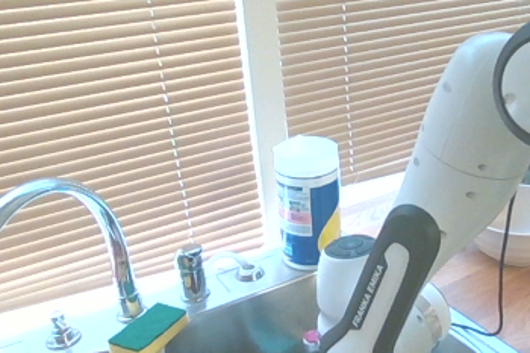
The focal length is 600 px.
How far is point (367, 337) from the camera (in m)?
0.620
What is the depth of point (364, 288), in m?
0.610
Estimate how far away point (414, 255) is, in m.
0.567
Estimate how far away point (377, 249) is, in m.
0.591
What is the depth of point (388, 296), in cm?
59.4
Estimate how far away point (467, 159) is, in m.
0.540
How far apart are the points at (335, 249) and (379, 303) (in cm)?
15.2
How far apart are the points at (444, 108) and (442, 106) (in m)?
0.003
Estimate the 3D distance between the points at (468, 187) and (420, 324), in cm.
20.4
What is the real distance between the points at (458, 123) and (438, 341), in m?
0.296
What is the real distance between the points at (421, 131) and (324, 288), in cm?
25.8
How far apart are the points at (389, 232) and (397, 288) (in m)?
0.056
